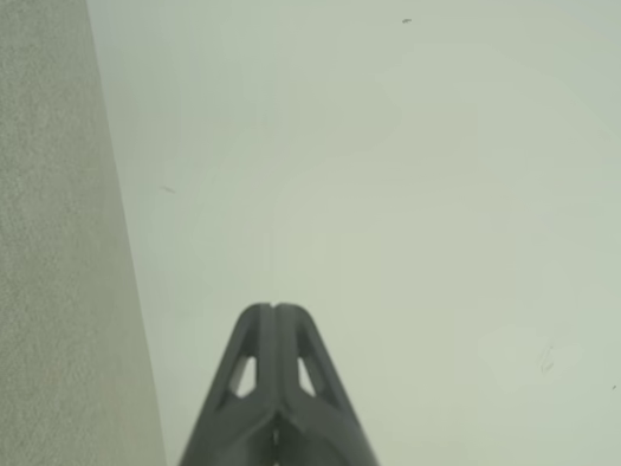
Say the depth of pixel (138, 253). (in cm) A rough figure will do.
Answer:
68 cm
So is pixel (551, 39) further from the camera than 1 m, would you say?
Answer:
no
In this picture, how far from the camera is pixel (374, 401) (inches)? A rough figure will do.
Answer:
31 in
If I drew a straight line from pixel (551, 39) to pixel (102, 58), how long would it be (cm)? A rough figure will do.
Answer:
43 cm
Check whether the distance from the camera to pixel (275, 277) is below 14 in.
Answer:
no
